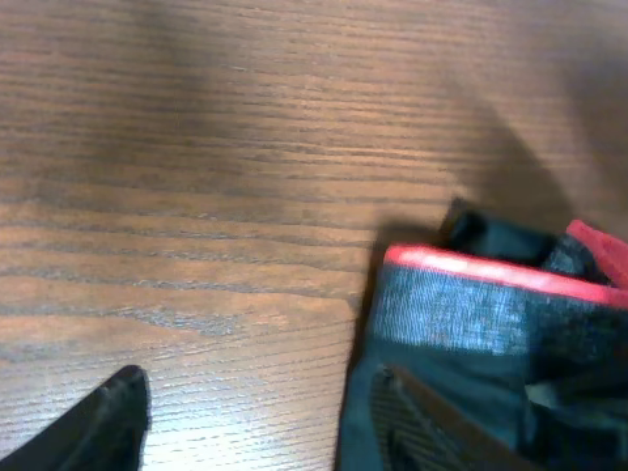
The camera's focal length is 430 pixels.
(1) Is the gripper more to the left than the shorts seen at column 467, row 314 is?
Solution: Yes
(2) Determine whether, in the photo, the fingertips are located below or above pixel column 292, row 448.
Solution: Above
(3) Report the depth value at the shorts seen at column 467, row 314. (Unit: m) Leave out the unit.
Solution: 0.218
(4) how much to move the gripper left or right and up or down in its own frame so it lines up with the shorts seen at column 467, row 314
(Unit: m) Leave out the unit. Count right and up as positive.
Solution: [0.107, -0.060]
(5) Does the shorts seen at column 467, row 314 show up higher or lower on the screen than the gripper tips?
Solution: Higher
